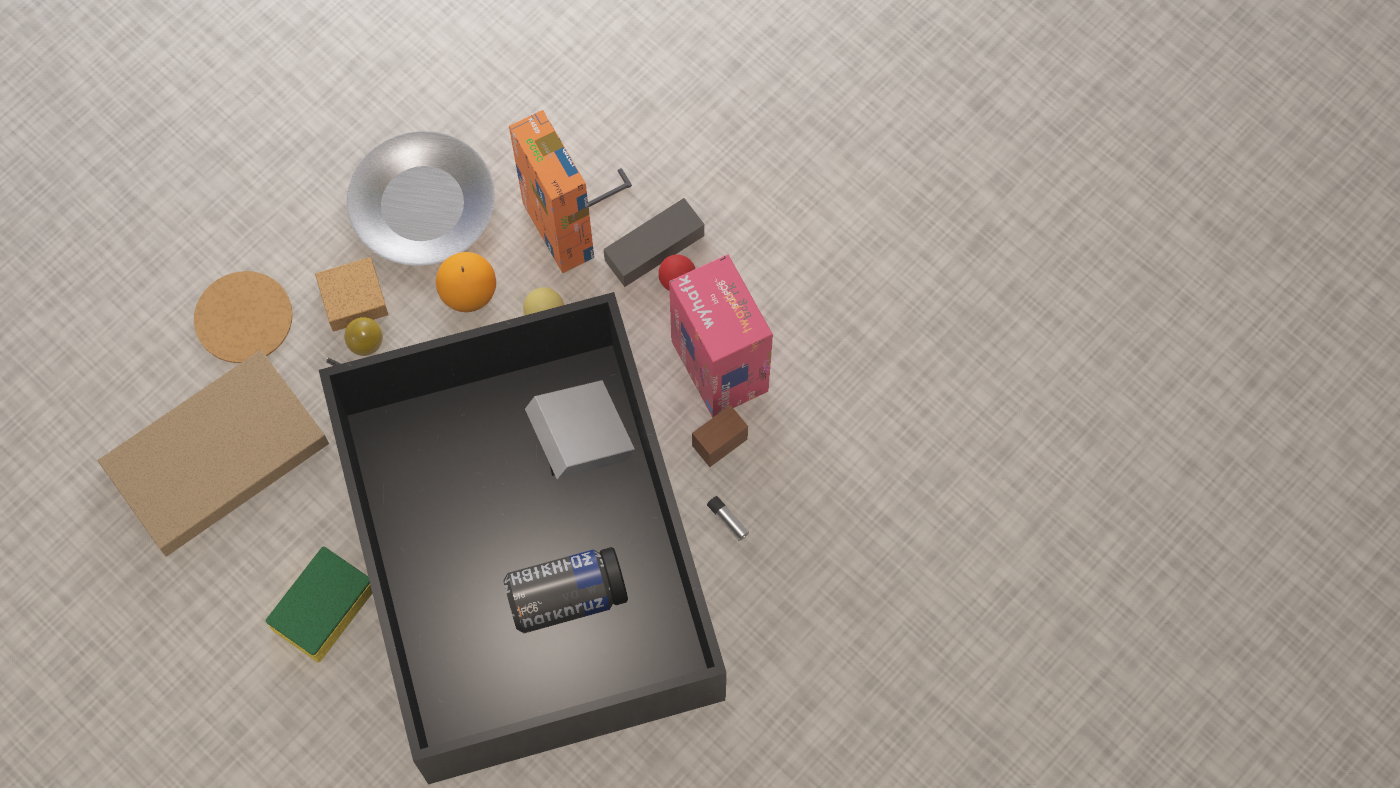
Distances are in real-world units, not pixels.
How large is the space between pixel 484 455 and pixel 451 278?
185mm

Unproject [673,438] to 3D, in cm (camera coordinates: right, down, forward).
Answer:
(-2.7, 4.6, 226.7)

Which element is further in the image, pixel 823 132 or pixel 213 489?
pixel 823 132

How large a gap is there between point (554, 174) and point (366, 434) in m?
0.339

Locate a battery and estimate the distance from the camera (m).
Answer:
(728, 518), 2.223 m

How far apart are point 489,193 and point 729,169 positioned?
0.845ft

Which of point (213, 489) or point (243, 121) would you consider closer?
point (213, 489)

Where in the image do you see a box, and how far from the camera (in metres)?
[720, 335], 2.133 metres

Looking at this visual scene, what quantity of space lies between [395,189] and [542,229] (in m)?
0.174

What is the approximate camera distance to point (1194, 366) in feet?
7.523

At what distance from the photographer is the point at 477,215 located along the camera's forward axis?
2.339m

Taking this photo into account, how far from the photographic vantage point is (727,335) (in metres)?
2.133

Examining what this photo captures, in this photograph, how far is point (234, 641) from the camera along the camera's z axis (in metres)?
2.195

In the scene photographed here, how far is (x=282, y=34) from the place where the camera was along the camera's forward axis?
7.970ft

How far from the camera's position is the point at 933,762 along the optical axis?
7.060 feet

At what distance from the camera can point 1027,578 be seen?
2215mm

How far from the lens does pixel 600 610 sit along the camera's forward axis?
2167mm

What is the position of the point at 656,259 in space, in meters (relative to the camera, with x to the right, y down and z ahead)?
(-0.046, -0.141, 2.315)
